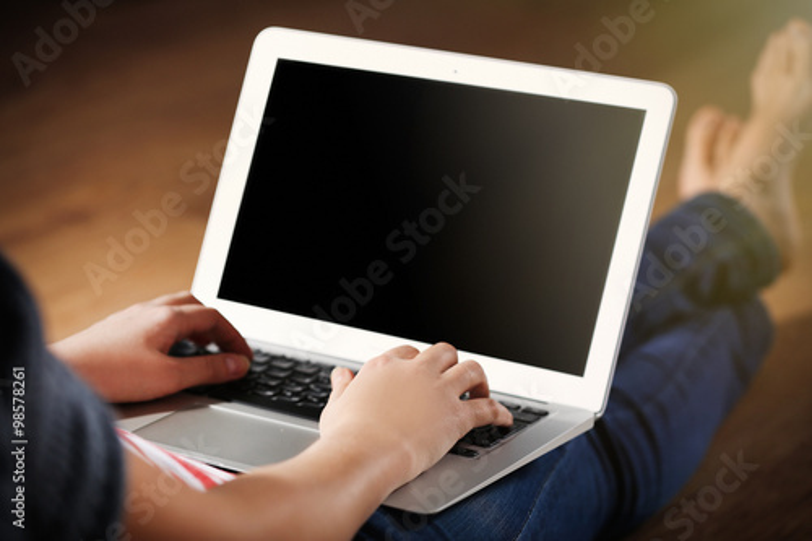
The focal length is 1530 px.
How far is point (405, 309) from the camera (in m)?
1.048
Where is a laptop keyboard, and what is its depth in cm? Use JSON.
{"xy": [315, 390], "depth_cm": 99.6}
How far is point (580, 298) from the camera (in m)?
1.013
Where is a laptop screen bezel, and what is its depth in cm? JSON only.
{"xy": [455, 73], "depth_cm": 106.2}
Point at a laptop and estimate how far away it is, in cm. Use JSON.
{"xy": [419, 242], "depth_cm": 105.7}
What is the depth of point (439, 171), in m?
1.063
